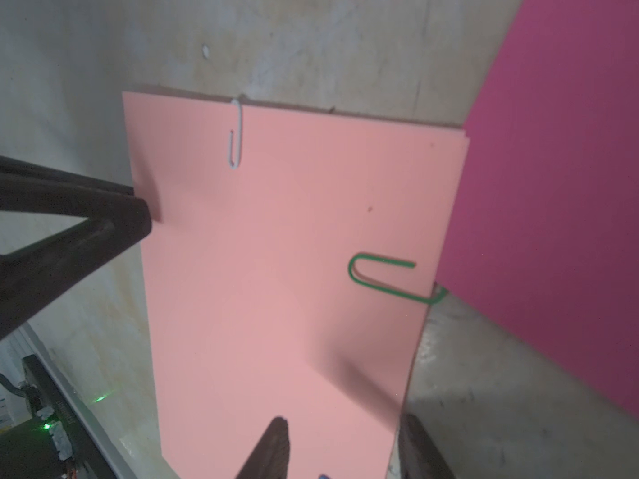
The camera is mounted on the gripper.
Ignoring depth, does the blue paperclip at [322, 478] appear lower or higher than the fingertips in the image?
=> Lower
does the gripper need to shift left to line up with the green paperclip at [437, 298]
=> No
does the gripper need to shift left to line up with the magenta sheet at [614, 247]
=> No
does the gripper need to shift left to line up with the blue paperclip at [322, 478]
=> Yes
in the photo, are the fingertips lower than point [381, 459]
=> No
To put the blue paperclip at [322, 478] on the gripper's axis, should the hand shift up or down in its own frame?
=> Down
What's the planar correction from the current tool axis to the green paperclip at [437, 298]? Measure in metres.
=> 0.024 metres right / 0.041 metres up
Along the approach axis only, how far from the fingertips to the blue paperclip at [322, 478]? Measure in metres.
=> ~0.009 metres
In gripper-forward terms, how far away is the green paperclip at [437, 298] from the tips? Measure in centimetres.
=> ~0.5 centimetres
